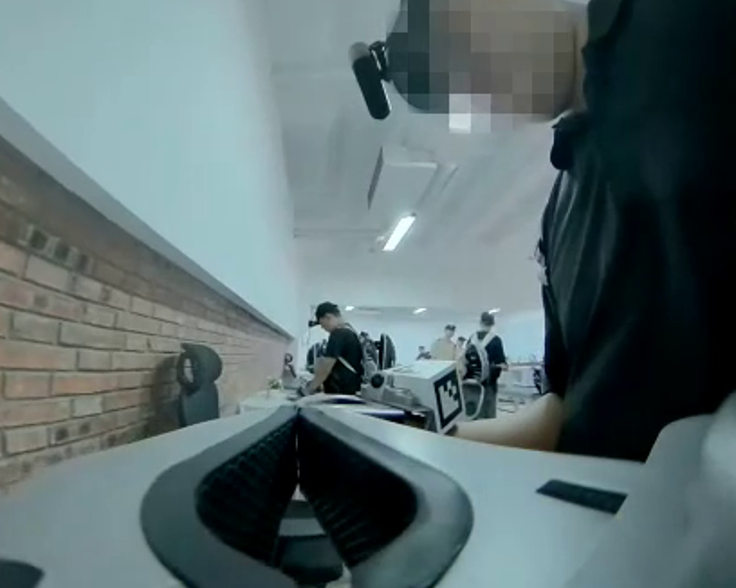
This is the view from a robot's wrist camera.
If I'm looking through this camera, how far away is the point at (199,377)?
29.5 in.
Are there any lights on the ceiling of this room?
Yes, there are.
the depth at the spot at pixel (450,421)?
11.1 in.
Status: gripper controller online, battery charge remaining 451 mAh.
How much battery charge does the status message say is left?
The status message says 451 mAh of battery charge is left.
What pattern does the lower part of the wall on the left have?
Brick pattern
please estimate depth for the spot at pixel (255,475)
2.9 in.
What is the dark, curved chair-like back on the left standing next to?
It is next to the brick wall.
